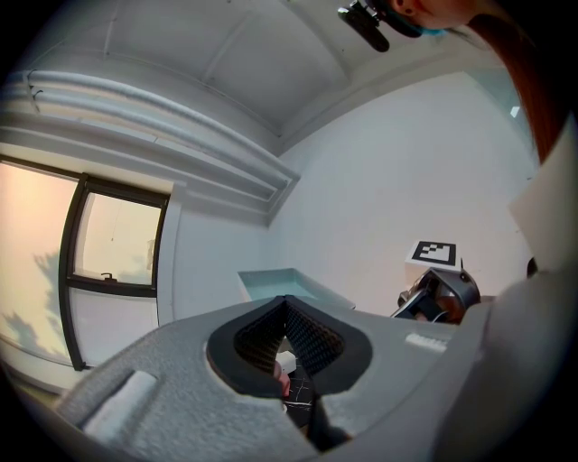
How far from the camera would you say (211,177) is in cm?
121.1

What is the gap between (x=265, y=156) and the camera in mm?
1060

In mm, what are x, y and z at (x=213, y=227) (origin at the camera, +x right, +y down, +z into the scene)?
(-677, -18, 1151)

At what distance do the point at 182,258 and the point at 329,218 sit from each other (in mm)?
1215

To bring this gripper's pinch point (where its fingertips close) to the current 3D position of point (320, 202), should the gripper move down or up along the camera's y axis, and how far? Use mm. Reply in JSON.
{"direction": "up", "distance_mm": 294}

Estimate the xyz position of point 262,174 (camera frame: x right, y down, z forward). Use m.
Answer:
(-0.260, -0.560, 1.310)

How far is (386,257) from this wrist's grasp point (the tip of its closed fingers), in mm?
883

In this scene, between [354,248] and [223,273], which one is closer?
[354,248]

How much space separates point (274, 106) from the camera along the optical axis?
1659mm

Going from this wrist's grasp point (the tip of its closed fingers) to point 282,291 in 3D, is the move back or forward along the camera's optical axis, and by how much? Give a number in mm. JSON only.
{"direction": "forward", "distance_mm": 188}

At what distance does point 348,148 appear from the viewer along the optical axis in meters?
1.05

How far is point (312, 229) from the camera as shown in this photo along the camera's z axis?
117.2 cm

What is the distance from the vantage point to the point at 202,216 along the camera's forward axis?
1098 mm

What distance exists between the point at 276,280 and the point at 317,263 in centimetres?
81.3

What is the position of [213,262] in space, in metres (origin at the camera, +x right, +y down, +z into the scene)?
(-0.646, 0.282, 1.083)

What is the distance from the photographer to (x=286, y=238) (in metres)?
1.37

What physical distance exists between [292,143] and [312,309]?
6.549 ft

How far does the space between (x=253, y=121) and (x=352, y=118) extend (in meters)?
1.42

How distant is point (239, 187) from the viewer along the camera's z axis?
1439mm

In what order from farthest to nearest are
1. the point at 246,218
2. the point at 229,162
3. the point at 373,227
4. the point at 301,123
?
the point at 301,123 → the point at 246,218 → the point at 229,162 → the point at 373,227

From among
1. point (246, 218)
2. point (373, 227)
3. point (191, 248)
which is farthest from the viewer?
point (246, 218)

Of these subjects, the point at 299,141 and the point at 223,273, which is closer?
the point at 223,273

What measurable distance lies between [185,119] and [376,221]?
1.42 metres

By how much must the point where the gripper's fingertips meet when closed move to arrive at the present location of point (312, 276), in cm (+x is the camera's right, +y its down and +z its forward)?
(19.2, 33.8, 98.4)

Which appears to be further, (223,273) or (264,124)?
(264,124)

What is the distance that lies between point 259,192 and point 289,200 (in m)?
0.43

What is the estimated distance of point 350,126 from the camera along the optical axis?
105.5cm
